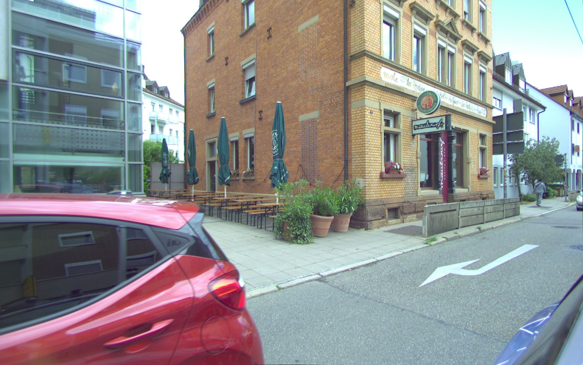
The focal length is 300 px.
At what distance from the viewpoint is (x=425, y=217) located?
26.0 ft

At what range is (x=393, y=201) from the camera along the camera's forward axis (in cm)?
988

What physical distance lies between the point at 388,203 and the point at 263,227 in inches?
159

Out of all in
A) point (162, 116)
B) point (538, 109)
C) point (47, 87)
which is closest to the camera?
point (47, 87)

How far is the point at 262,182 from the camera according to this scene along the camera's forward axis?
13476mm

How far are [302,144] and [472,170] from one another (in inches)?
337

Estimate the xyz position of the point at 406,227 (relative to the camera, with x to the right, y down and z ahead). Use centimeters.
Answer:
(361, 142, 916)

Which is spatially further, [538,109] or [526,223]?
[538,109]

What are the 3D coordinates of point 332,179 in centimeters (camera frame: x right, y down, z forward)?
(153, 1, 1016)

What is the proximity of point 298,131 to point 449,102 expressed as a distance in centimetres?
653

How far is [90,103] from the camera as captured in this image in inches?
454

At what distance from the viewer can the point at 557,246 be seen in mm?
6867

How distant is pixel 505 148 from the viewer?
16.3 metres

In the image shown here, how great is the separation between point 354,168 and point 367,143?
84 cm

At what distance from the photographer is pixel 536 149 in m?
24.0

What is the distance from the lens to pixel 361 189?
30.3ft

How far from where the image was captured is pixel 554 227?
386 inches

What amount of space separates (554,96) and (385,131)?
38.9 meters

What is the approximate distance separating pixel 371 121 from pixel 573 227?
7.43 metres

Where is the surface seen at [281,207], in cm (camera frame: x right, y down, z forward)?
(-15, 72, 780)

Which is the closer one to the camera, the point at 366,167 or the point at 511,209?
the point at 366,167

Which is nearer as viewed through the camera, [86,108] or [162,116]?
[86,108]

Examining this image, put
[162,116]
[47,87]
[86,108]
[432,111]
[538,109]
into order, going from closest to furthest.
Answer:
[47,87]
[432,111]
[86,108]
[538,109]
[162,116]
